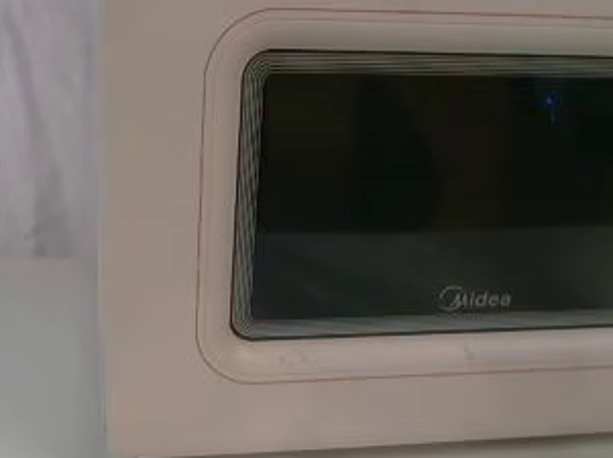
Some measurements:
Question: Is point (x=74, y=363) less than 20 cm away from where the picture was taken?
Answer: No.

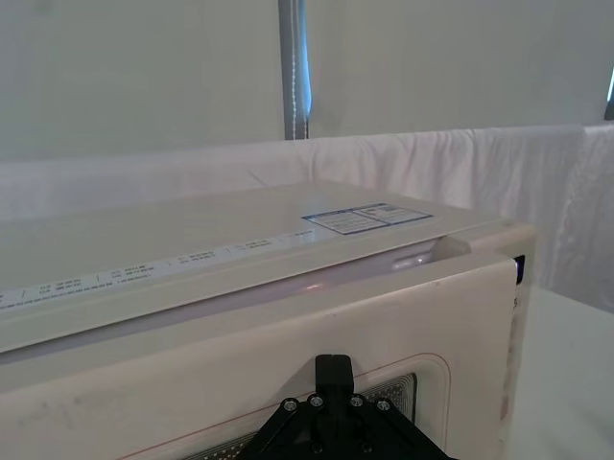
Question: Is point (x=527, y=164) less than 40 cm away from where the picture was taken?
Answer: No.

